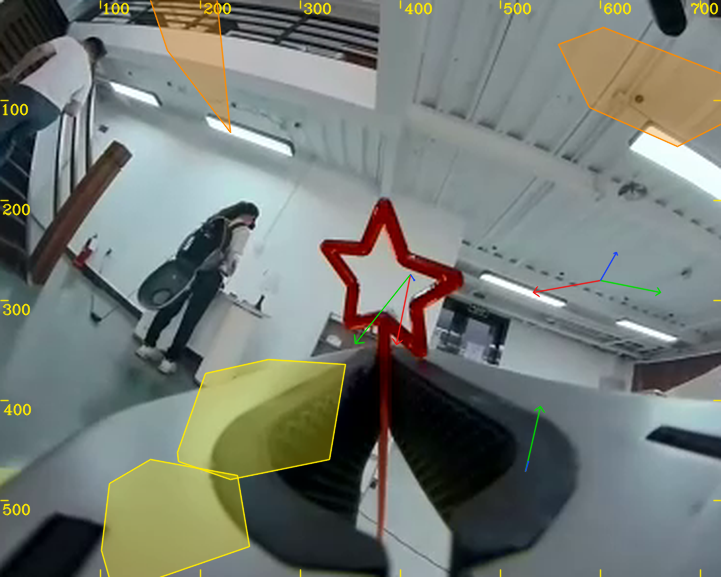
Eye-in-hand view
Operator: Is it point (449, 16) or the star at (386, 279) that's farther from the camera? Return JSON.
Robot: {"value": "star at (386, 279)"}
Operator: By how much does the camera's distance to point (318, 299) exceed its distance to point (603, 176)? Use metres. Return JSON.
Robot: {"value_m": 1.05}
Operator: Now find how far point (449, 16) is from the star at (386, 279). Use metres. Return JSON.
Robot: {"value_m": 2.18}
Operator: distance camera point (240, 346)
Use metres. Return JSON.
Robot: {"value_m": 2.27}
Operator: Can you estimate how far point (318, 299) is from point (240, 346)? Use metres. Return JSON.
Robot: {"value_m": 0.79}
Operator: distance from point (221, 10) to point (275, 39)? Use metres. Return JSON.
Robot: {"value_m": 1.19}
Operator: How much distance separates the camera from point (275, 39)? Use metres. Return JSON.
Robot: {"value_m": 2.15}
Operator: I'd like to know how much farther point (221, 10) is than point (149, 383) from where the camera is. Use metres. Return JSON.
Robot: {"value_m": 0.59}
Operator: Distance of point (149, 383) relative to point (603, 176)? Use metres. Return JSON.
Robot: {"value_m": 3.43}
